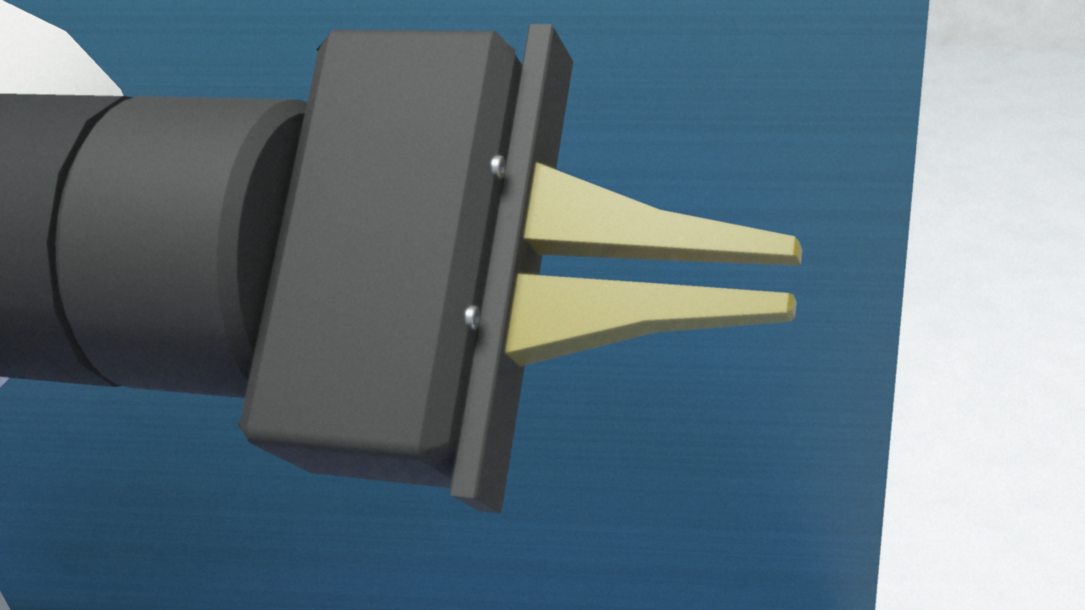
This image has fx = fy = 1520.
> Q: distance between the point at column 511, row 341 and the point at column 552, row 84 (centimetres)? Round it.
6 centimetres
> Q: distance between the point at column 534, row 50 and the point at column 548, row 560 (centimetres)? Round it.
43 centimetres
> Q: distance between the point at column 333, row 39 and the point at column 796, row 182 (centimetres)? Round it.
31 centimetres
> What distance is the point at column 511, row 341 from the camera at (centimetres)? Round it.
32 centimetres
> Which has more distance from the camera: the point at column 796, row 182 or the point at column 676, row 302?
the point at column 796, row 182
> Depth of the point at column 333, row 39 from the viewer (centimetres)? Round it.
34 centimetres
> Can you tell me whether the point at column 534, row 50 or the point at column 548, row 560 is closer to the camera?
the point at column 534, row 50
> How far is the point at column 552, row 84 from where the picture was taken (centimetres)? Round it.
34 centimetres
